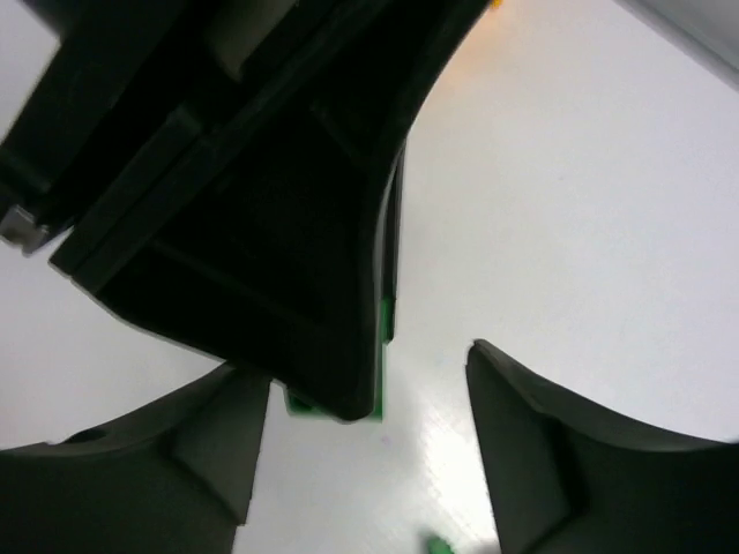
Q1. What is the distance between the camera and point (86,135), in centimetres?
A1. roughly 6.8 cm

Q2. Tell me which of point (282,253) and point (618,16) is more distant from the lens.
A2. point (618,16)

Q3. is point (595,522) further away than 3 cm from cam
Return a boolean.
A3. true

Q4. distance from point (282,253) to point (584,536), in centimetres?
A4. roughly 7.1 cm

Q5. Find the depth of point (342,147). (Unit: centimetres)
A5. roughly 7.4 cm

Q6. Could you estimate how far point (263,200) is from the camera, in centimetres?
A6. roughly 8.5 cm

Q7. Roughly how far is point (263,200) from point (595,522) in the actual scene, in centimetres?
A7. roughly 7.5 cm

